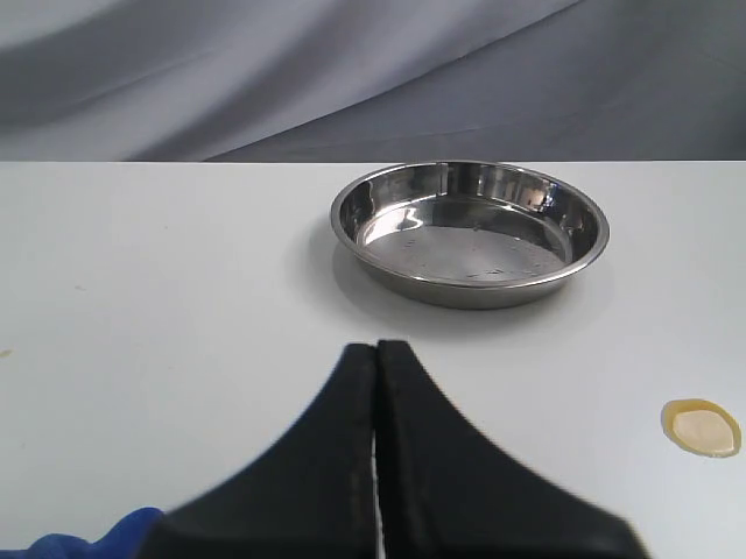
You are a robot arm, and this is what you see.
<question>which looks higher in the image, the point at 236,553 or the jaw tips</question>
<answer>the jaw tips</answer>
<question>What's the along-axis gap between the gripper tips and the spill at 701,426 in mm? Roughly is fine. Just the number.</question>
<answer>185</answer>
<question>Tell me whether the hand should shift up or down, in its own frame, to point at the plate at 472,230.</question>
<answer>down</answer>
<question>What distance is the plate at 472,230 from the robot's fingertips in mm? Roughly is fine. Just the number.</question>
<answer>450</answer>
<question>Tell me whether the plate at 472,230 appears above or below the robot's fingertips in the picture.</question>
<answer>above</answer>
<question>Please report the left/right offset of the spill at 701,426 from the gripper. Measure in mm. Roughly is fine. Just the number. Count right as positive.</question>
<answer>+194</answer>
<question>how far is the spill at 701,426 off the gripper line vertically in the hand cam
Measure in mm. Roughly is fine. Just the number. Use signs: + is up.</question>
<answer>-146</answer>
